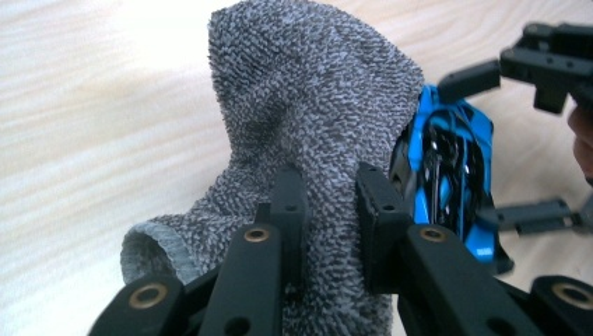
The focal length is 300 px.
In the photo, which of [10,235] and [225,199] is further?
[10,235]

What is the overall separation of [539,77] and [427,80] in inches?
3.52

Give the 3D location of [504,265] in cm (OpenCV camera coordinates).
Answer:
(11.4, 5.3, 16.5)

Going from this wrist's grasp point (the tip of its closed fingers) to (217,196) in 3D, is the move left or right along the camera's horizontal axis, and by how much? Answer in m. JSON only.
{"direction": "left", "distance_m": 0.037}

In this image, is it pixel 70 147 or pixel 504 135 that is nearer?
pixel 70 147

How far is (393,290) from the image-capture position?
0.076 m

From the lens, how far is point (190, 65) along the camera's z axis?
210 mm

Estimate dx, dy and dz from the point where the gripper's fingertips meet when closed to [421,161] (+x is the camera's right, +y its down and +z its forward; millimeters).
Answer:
(68, -12, 74)

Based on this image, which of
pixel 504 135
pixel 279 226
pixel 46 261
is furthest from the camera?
pixel 504 135

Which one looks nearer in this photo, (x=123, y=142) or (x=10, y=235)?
(x=10, y=235)

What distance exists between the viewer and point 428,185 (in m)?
0.179

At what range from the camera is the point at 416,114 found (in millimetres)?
208

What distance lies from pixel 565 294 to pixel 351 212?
0.148 ft

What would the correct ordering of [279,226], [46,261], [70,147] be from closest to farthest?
[279,226] → [46,261] → [70,147]

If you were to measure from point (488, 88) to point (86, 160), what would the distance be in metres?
0.257

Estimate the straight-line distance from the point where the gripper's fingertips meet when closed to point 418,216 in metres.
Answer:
0.083

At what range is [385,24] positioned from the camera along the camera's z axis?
0.285m

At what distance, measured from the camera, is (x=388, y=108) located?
103 millimetres

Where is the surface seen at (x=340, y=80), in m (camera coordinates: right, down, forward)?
(0.013, -0.027, 0.094)

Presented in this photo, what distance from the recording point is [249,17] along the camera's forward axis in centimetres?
9.3

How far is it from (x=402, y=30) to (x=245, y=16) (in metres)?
0.243

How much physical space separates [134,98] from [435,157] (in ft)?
0.625

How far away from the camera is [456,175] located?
18.2cm

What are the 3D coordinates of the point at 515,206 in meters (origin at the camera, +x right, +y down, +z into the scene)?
(0.115, 0.020, 0.158)

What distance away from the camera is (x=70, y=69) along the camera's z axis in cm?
18.6

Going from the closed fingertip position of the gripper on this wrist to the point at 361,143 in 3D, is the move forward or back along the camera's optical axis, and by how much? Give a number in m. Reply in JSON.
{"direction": "back", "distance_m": 0.020}

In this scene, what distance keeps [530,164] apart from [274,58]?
0.257 meters
